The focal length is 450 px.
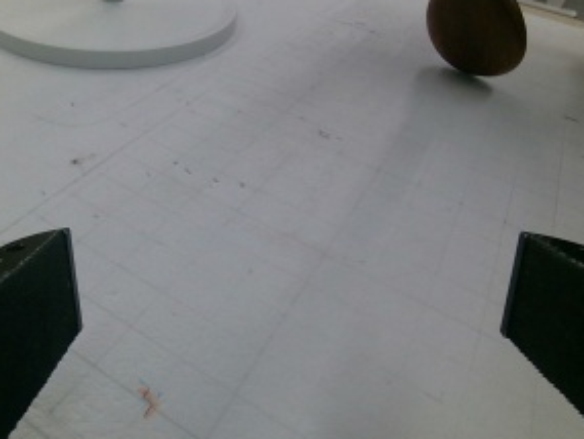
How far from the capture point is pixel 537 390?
7.02 inches

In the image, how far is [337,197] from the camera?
240 millimetres

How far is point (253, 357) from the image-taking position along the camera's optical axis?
16.5 cm

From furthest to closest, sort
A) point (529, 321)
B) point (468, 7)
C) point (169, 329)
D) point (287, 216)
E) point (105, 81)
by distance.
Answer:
1. point (468, 7)
2. point (105, 81)
3. point (287, 216)
4. point (169, 329)
5. point (529, 321)

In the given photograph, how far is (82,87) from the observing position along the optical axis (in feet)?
0.906

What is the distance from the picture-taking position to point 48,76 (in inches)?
10.98

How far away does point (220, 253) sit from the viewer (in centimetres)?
19.8

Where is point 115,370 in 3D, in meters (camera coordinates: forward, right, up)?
(0.151, -0.062, -0.053)

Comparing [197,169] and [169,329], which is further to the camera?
[197,169]

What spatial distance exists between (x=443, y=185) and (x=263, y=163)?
104 mm

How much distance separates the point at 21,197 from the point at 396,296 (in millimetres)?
179

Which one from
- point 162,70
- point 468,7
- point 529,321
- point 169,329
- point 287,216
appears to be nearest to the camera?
point 529,321

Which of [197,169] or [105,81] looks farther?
[105,81]

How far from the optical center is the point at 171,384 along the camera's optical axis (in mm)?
151

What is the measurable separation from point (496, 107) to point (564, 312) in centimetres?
30.2

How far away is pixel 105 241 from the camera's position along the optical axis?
19.1 cm

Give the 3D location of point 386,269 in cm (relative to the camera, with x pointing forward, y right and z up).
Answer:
(20.9, 4.2, -2.3)

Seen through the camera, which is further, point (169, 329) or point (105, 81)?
point (105, 81)

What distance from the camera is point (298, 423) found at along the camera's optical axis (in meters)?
0.151

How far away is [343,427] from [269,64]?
0.880ft

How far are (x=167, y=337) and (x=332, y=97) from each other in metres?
0.216

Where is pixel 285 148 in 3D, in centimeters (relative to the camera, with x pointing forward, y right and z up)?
(26.4, -0.4, 4.2)

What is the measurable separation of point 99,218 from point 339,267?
0.113 meters
